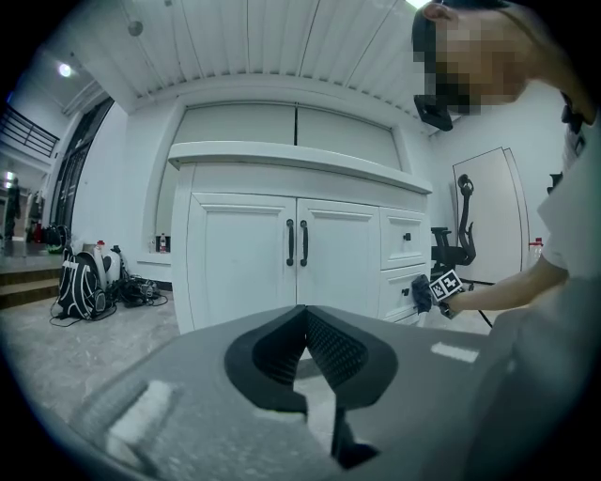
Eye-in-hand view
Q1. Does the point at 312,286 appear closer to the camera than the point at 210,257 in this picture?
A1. no

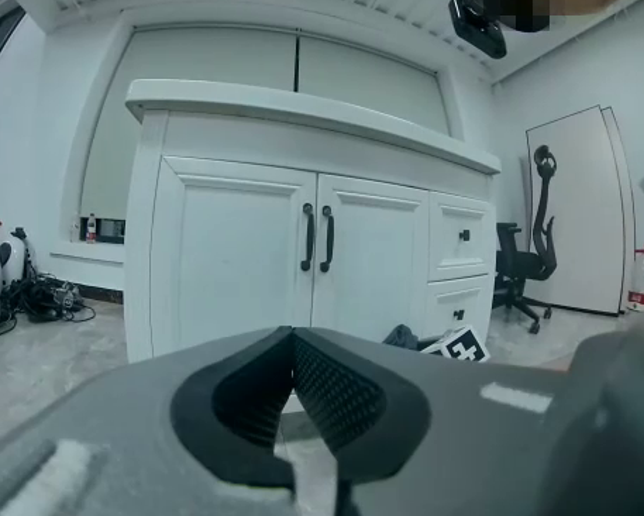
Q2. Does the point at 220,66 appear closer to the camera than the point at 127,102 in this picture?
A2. no

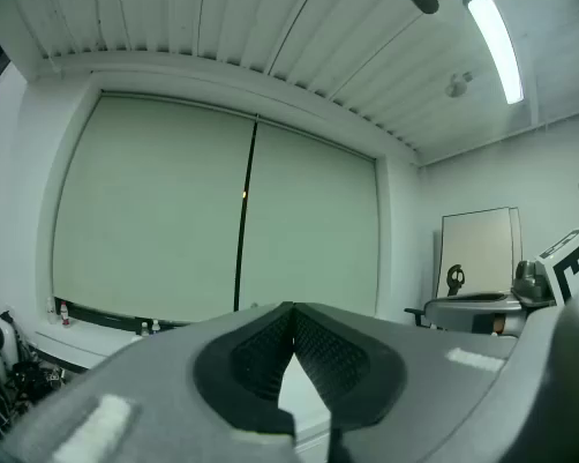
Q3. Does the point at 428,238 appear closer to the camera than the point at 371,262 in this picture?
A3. no

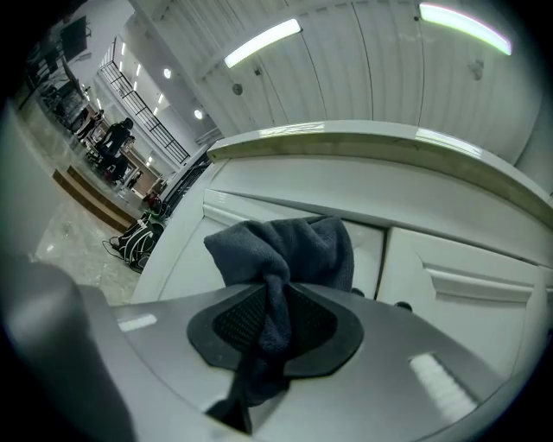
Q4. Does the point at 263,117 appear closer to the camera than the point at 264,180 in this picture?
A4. no

